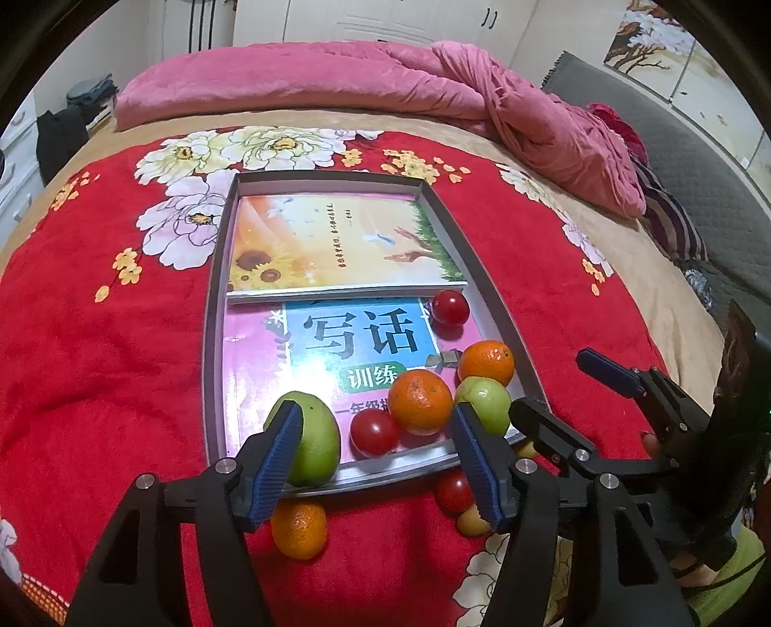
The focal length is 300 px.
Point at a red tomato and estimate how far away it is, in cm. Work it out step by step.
Position in the image: (376, 434)
Edges: (352, 443), (394, 422)
Size in pixels = sqrt((394 - 352)^2 + (443 - 422)^2) = 47 px
Actual size: about 2.7 cm
Distance from the camera = focal length * actual size / size in pixels = 300 * 2.7 / 47 = 17.2 cm
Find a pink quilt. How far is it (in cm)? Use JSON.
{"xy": [451, 81], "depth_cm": 55.2}
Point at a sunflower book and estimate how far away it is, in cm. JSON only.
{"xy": [298, 247], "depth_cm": 24.8}
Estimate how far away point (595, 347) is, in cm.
28.4
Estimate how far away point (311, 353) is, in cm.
20.6
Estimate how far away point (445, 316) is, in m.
0.232
